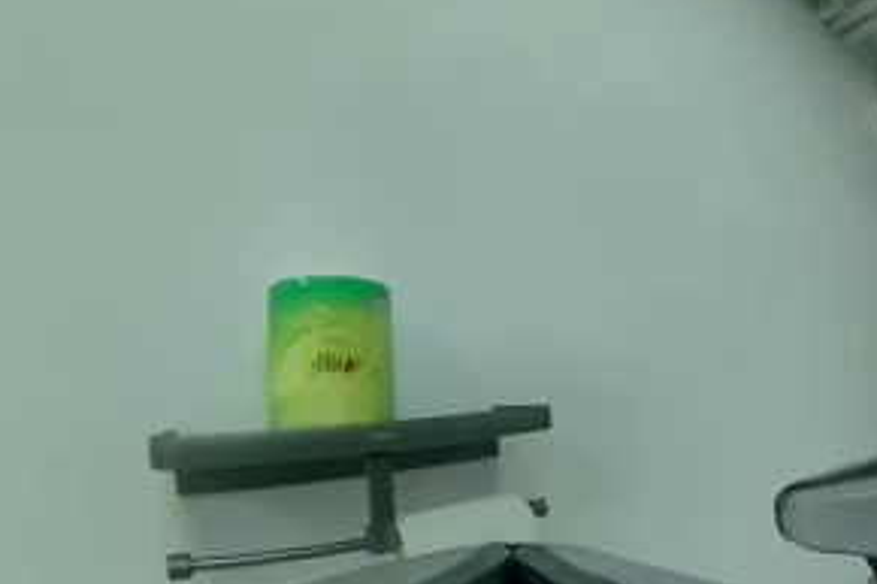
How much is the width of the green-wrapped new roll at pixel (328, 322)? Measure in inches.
3.2 in
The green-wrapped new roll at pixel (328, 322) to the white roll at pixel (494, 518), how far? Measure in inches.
7.4 in
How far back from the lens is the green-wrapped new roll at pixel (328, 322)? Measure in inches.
11.4 in
